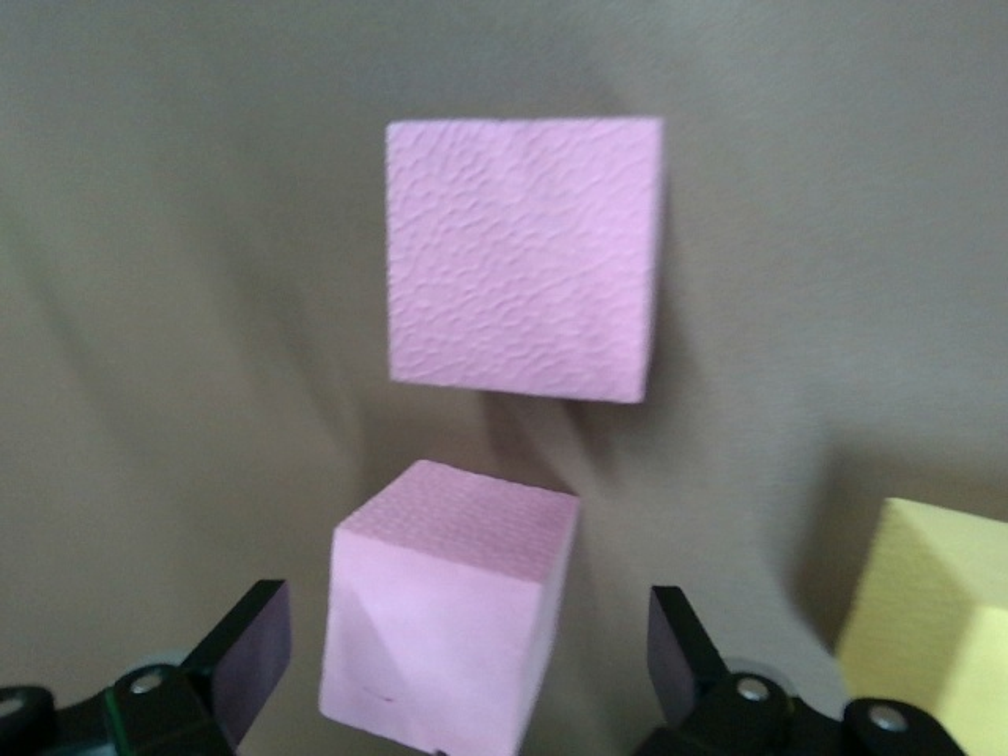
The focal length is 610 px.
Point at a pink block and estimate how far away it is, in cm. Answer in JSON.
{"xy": [523, 221], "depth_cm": 13.2}
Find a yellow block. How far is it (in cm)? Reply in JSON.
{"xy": [925, 633], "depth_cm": 14.8}
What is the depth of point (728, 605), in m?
0.203
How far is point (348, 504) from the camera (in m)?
0.235
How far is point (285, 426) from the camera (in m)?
0.235
